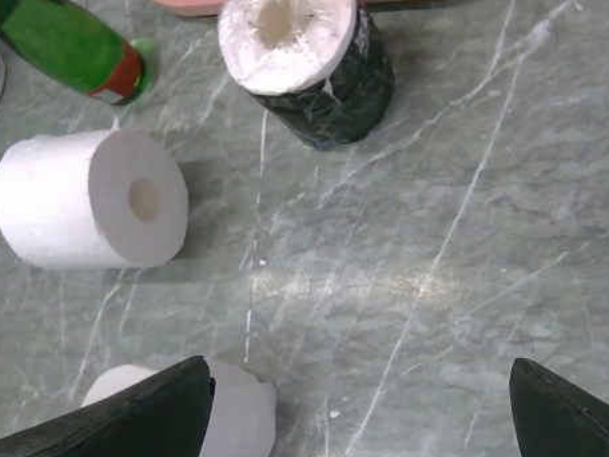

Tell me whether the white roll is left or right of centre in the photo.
Left.
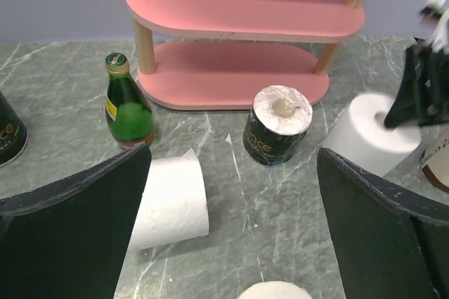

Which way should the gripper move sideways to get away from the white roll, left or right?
Left.
